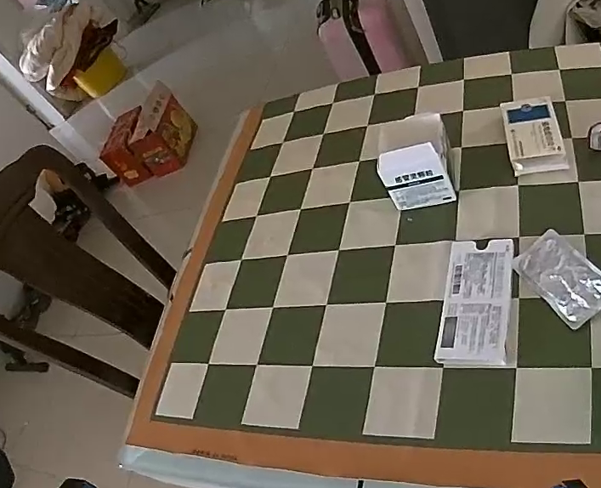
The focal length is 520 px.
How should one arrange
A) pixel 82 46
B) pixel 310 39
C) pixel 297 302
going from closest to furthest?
pixel 297 302 → pixel 310 39 → pixel 82 46

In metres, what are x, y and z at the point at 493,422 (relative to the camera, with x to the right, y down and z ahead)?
(0.181, 0.163, 0.446)

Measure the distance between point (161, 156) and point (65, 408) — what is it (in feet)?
3.913

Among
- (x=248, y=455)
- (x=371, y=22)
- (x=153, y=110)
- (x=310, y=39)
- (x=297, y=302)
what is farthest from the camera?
(x=310, y=39)

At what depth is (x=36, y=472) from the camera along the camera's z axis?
1.710m

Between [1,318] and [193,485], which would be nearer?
[193,485]

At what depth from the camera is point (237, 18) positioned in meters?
3.436

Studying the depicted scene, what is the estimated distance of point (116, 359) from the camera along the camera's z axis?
1.844 metres

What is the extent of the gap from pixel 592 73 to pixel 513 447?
1.841ft

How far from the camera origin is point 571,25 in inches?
42.97

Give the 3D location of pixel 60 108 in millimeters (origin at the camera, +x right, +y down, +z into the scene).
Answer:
(-1852, -1119, 3715)

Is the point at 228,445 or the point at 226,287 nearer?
the point at 228,445

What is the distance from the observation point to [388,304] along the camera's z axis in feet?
1.903

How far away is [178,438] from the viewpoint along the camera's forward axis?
0.596 metres

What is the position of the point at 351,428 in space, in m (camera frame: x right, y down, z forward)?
(0.052, 0.186, 0.508)

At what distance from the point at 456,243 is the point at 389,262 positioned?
0.083 meters

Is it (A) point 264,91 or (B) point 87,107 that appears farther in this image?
(B) point 87,107

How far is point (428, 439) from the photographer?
1.523 ft

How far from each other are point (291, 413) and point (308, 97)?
0.586 metres

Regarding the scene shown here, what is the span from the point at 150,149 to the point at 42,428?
51.64 inches

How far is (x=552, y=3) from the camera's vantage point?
1107 millimetres

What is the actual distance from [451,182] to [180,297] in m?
0.407

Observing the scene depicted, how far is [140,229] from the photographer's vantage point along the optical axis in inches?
90.01
